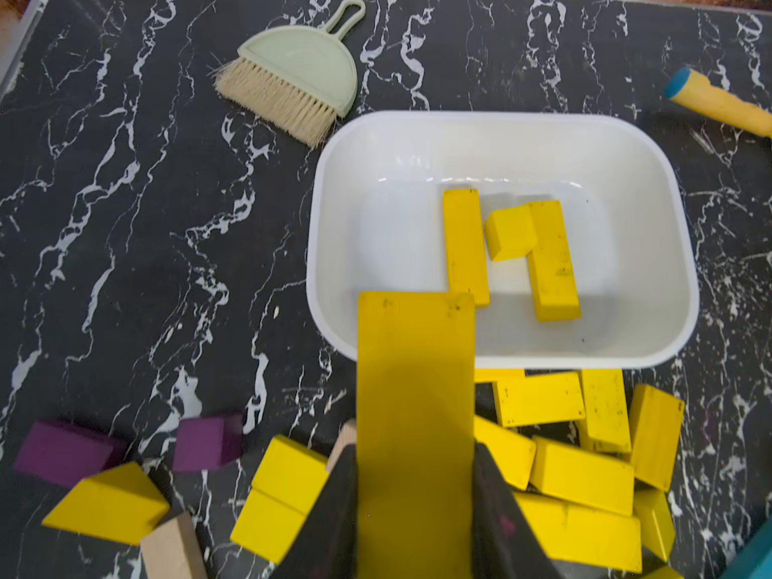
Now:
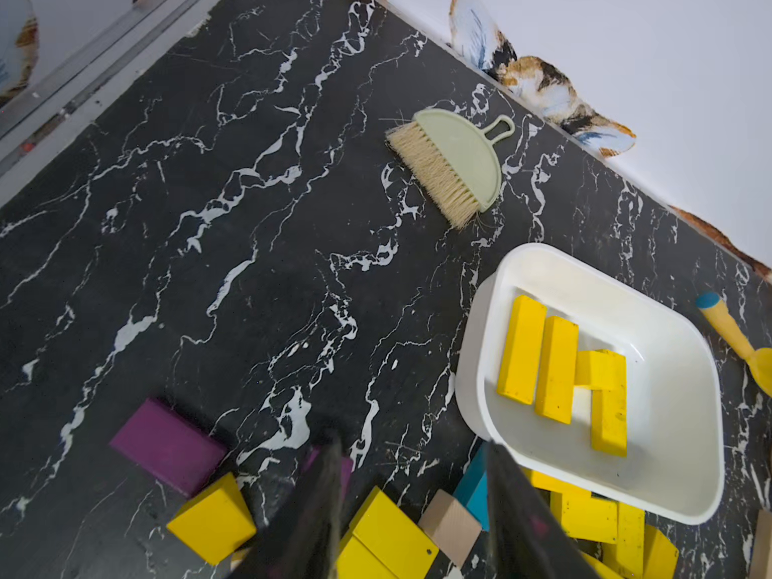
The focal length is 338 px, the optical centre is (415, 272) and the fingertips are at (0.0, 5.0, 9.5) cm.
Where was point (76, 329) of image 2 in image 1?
out of view
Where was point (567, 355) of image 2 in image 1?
[469, 229]
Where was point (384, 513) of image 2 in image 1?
[280, 460]
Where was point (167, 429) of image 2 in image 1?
[60, 442]
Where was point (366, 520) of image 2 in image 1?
[262, 472]
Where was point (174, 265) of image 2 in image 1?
[45, 300]
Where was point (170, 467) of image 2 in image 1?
[68, 473]
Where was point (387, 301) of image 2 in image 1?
[254, 252]
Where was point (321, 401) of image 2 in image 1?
[207, 373]
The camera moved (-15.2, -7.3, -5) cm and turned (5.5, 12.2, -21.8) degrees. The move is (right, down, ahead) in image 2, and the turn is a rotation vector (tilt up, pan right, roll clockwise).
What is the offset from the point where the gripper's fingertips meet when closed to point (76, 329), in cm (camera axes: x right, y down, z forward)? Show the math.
Same point in image 1: out of view, so can't triangulate
Estimated depth ≈ 22.1 cm
Right of the camera ≈ -22.2 cm
Down from the camera ≈ 3.5 cm
From the fingertips = (right, down, depth) - fingertips = (-22.2, 3.5, 22.1) - (0.0, 5.0, 9.5) = (-22.2, -1.5, 12.6) cm
Between the fingers? no
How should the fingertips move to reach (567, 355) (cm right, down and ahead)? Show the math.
Same point in image 1: (469, 229)
Lens distortion: small
Corrected for the turn = (469, 229) rotated by (-5.5, -12.2, 21.8) degrees = (404, 271)
Disparity in x = 404 - 567 = -163 px
Pixels from centre = 404 - 415 = -11 px
Depth = (focal length · move right - pixels from centre · move ahead) / disparity = (338 · (-15.2) - (-11) · (-5)) / (-163) = (-5137.6 - 55) / (-163) = -5192.6 / (-163) = 31.9 cm
Right of the camera ≈ 14.4 cm
Down from the camera ≈ 7.4 cm
From the fingertips = (right, down, depth) - fingertips = (14.4, 7.4, 31.9) - (0.0, 5.0, 9.5) = (14.4, 2.4, 22.4) cm
Between the fingers? no
